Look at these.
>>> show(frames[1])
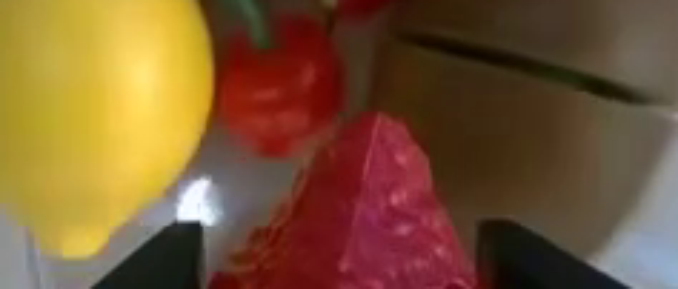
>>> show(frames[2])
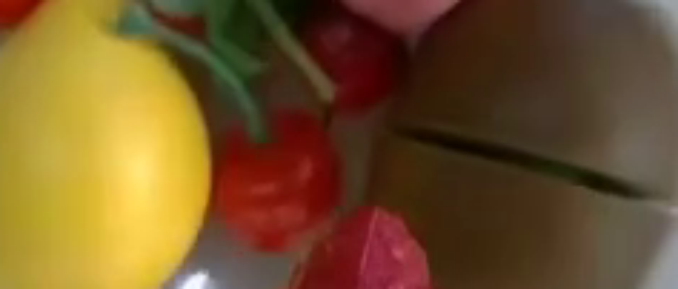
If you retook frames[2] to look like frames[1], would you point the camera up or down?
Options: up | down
down
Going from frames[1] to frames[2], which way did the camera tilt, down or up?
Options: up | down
up
